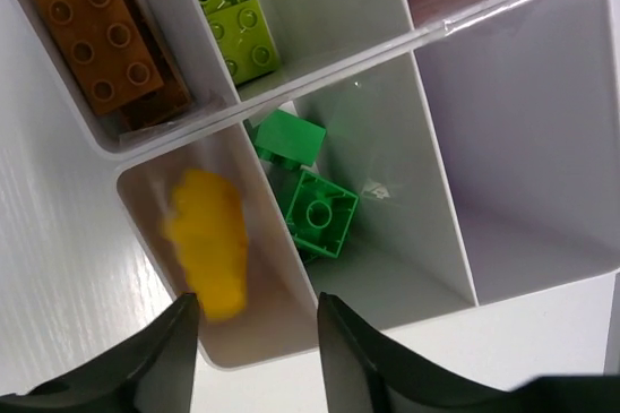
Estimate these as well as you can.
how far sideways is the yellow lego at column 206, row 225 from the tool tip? Looks like 1.9 centimeters left.
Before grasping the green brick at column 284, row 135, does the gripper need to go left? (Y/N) N
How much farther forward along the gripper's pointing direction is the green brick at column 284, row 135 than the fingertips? Estimated 8.9 centimeters.
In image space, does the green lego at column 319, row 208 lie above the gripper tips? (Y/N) Y.
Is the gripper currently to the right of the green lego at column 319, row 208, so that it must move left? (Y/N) N
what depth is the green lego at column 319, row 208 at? Close to 21.0 centimeters.
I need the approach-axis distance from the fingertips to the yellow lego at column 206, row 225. I'd say 3.1 centimeters.
